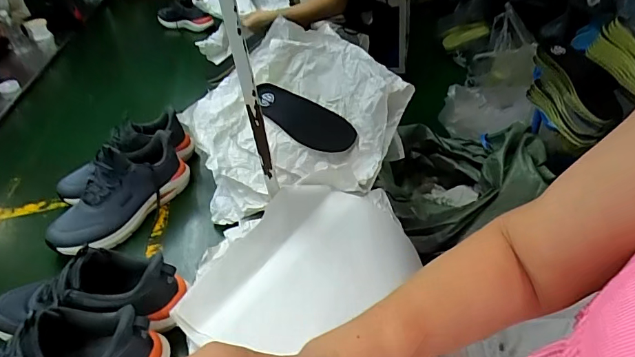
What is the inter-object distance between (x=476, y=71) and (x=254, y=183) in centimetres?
193.3

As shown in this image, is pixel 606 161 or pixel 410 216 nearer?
pixel 606 161

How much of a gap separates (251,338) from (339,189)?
0.319 meters

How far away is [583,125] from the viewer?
1.150 m

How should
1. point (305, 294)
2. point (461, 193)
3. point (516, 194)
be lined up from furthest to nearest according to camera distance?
point (461, 193) > point (516, 194) > point (305, 294)

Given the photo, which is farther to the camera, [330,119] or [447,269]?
[330,119]

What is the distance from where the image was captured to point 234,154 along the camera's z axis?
88.6cm

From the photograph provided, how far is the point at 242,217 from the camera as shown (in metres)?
0.844

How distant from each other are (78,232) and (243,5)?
93.7 centimetres

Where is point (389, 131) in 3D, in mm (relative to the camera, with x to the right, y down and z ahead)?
(141, -92, 815)

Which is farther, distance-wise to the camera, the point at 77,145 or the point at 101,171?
the point at 77,145

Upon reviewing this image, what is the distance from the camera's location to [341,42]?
35.64 inches

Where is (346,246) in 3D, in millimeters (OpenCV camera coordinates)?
(52, 119, 733)

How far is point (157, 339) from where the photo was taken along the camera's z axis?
24.90 inches

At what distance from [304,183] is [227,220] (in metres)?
0.182

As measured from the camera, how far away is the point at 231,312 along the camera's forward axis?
25.29 inches

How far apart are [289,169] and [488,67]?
194.5 centimetres

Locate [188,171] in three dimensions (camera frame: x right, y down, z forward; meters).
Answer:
(-0.307, -0.017, 0.990)

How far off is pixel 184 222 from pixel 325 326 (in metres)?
0.430

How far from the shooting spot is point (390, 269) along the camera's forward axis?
0.722m

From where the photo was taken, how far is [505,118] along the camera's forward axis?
58.32 inches

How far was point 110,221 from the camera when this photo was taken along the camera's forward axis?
85.4 centimetres

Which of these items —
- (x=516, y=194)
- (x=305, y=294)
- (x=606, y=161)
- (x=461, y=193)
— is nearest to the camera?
(x=606, y=161)
